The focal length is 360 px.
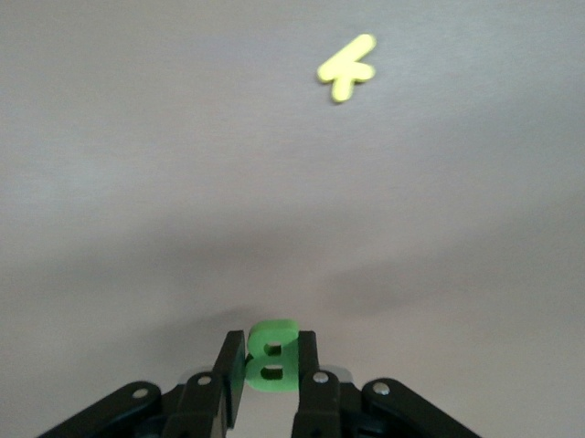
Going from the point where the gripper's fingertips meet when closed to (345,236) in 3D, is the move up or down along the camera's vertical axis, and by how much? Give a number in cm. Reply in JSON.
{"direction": "up", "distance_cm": 5.0}

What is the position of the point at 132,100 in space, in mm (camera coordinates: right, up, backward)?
(-90, 67, -196)

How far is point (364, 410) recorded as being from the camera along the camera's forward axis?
0.348ft

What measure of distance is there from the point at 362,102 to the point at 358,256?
0.089m

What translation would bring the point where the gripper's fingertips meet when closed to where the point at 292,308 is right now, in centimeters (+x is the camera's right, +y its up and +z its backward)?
(0.9, 0.6, -5.3)

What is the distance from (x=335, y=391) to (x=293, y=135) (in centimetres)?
13.6

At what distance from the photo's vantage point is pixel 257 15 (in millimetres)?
189

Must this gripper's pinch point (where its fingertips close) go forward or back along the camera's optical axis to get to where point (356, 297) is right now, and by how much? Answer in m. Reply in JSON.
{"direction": "forward", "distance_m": 0.052}

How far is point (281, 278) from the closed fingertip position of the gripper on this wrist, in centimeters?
5.6

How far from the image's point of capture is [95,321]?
0.714ft

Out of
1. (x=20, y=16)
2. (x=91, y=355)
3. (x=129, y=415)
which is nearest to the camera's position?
(x=129, y=415)

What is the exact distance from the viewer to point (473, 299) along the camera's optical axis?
0.217 meters

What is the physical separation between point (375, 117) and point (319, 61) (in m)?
0.043

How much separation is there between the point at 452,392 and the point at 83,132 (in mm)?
276

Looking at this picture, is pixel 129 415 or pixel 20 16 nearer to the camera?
pixel 129 415

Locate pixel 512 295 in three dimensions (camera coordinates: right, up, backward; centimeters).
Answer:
(13.4, -4.6, -21.6)

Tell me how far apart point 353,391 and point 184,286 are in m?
0.132

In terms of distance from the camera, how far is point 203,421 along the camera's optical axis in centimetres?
9.0

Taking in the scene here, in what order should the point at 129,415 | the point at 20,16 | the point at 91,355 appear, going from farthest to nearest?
the point at 91,355, the point at 20,16, the point at 129,415

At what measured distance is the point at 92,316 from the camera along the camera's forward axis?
21.7cm

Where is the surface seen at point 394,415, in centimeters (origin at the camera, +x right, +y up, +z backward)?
(2.7, -5.4, -9.7)

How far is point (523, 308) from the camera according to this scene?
21.8cm

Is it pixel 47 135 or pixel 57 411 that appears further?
pixel 57 411

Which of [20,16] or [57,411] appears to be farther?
[57,411]

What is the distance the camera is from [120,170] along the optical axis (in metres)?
0.202

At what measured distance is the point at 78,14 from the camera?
18.8 cm

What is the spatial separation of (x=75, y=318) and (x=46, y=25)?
0.555ft
